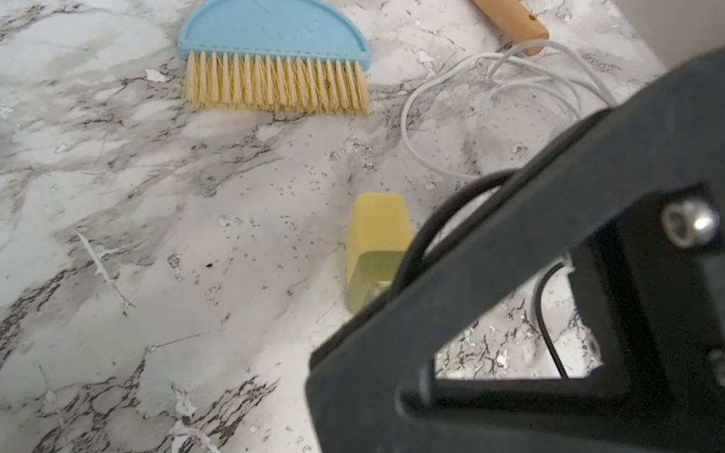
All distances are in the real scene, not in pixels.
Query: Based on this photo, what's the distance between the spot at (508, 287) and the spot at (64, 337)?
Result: About 21.9 cm
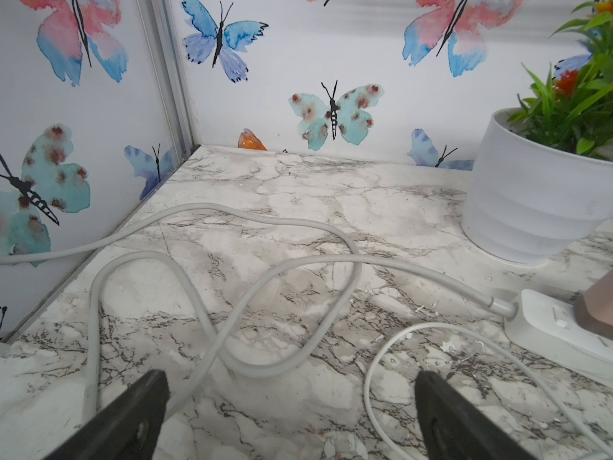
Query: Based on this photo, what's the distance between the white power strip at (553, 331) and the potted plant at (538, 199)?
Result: About 10.0 cm
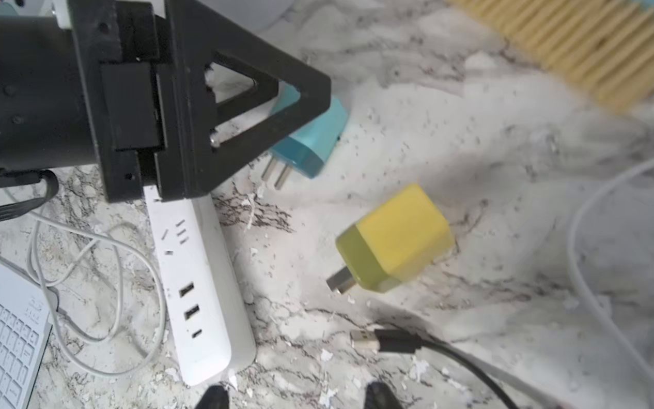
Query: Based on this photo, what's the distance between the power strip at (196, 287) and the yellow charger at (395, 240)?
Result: About 12.8 cm
